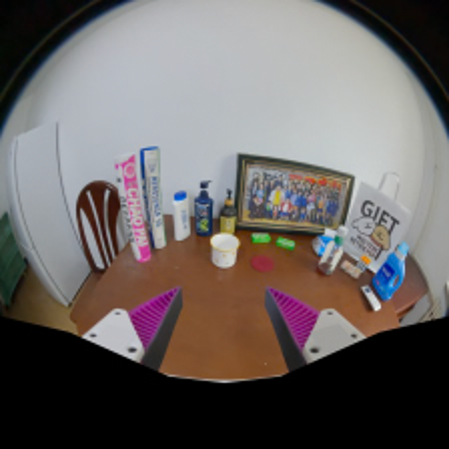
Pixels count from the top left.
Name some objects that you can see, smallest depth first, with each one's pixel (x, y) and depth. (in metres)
blue and white box: [149, 157]; 0.476 m
red round coaster: [261, 263]; 0.634 m
white paper cup: [223, 247]; 0.640 m
white bottle blue cap: [181, 195]; 0.649 m
dark blue pump bottle: [203, 203]; 0.678 m
green small box: [285, 243]; 0.717 m
green small box: [257, 237]; 0.744 m
framed group photo: [275, 195]; 0.760 m
brown wooden chair: [99, 199]; 0.810 m

